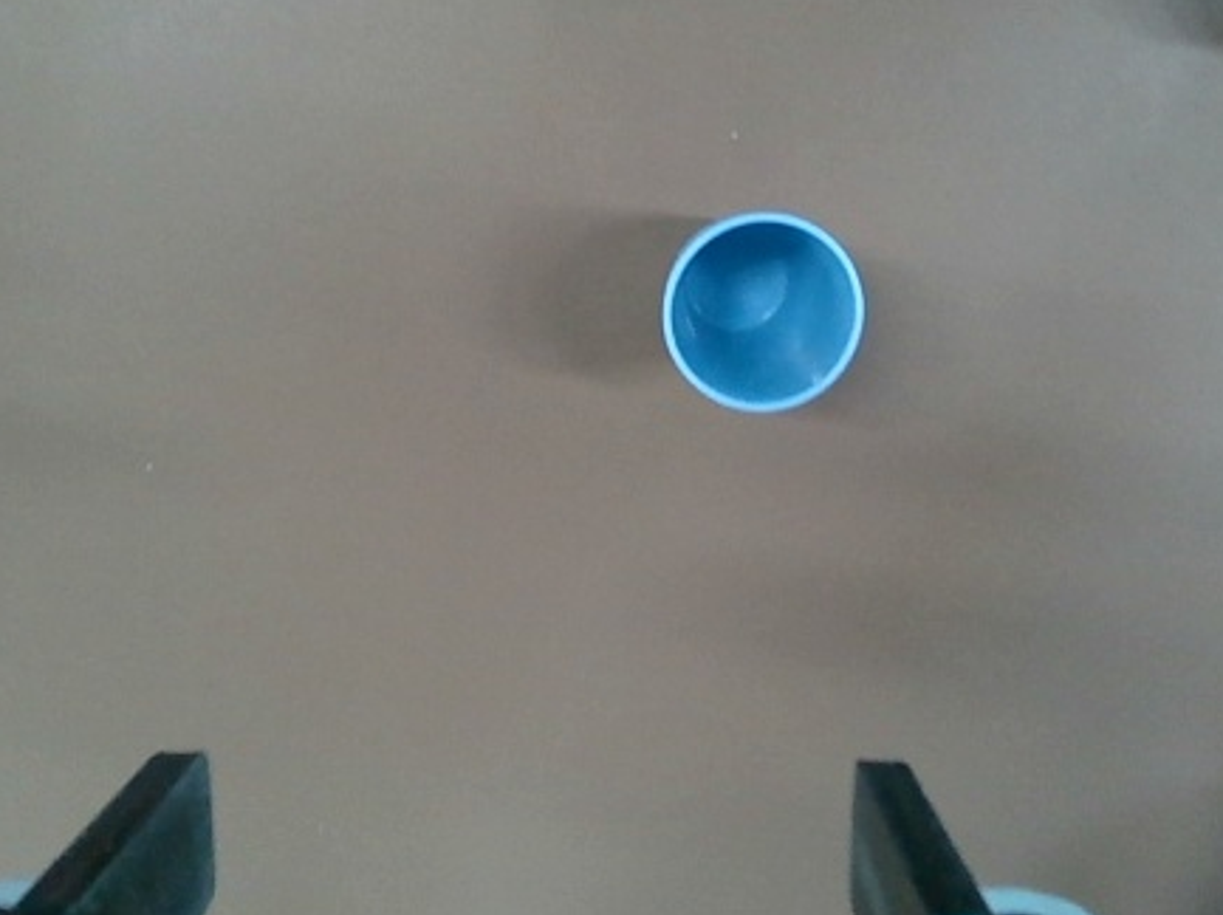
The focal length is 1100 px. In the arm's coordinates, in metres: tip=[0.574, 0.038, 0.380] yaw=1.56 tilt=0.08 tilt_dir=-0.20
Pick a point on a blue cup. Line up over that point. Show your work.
Blue cup: pixel (761, 297)
Where the gripper would land: (595, 361)
Gap right in the picture ≈ 0.081 m
Gap up in the picture ≈ 0.031 m
Picture right, in the arm's axes = (cos(yaw), sin(yaw)) = (cos(1.56), sin(1.56)) = (0.011, 1.000)
Picture up, in the arm's axes = (-sin(yaw), cos(yaw)) = (-1.000, 0.011)
Move = gap right * picture right + gap up * picture up = 0.081 * (0.011, 1.000) + 0.031 * (-1.000, 0.011) = (-0.030, 0.081) m
New position = tip + move = (0.574, 0.038) + (-0.030, 0.081) = (0.544, 0.119) m
Length of the move = sqrt((-0.030)^2 + 0.081^2) = 0.086 m
Already lined up (within 0.02 m)? 0.086 >= 0.02, so no
